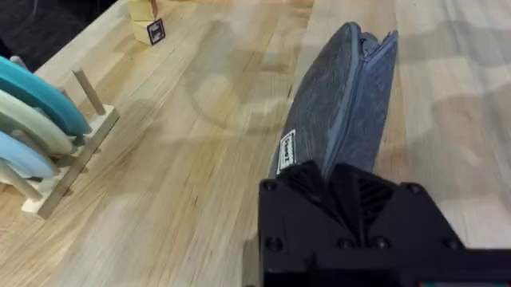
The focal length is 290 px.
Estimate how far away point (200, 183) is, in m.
0.273
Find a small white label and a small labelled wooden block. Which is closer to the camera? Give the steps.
Small white label: at (288, 147), depth ≈ 23.2 cm
Small labelled wooden block: at (148, 30), depth ≈ 38.8 cm
Depths: 23.2 < 38.8
Closer to the camera: small white label
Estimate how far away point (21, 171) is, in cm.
22.0
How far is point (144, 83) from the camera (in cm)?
35.7
